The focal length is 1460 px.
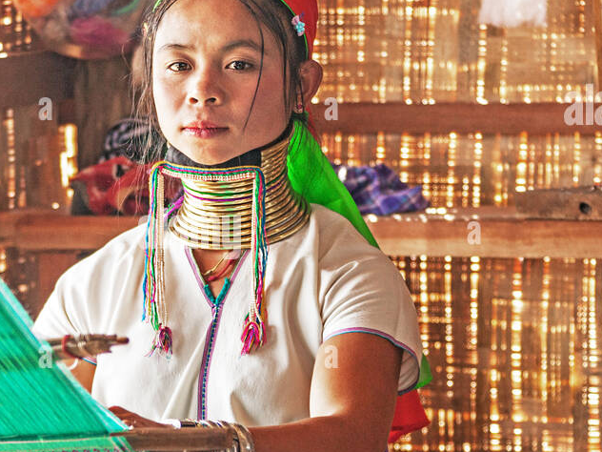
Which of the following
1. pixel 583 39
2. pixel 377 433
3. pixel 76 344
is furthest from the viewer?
pixel 583 39

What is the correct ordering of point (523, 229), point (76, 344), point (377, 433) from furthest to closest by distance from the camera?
point (523, 229)
point (377, 433)
point (76, 344)

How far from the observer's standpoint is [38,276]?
12.4 ft

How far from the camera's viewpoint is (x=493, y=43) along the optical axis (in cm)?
431

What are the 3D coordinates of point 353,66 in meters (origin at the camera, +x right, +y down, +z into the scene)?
(0.16, -0.47, 4.38)

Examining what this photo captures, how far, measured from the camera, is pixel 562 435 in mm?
4210

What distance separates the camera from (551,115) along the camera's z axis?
4.20m

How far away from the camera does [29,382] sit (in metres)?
1.21

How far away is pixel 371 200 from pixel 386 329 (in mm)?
2127

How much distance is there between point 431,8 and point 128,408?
2.77 metres

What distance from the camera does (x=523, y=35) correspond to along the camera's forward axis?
428 cm

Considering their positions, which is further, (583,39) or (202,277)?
(583,39)

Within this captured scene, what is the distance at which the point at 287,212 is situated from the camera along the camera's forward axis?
5.75 ft

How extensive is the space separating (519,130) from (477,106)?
137mm

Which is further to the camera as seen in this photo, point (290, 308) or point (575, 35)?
point (575, 35)

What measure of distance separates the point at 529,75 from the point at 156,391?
9.06 feet

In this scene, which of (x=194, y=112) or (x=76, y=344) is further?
(x=194, y=112)

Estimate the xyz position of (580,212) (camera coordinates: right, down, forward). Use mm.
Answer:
(674, -32, 3598)

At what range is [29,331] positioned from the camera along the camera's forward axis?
3.92 feet

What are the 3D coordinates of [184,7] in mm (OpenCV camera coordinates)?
(-135, -253, 1695)

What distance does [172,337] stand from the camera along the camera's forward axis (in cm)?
175

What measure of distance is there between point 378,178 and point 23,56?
965 millimetres

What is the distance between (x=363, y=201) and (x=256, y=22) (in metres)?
2.09
